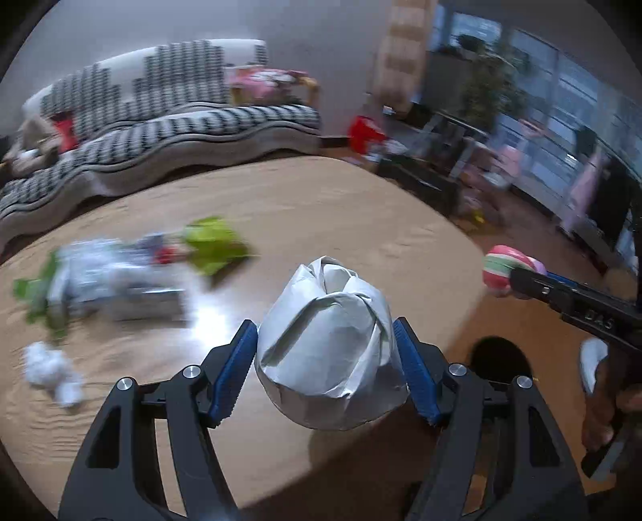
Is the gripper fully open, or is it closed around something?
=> Closed around an object
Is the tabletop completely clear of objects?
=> No, there are several items on the tabletop.
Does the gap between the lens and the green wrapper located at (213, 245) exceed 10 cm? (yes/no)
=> yes
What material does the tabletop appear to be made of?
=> Wood
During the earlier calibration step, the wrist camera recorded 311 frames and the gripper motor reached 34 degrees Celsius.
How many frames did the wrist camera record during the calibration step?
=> The wrist camera recorded 311 frames.
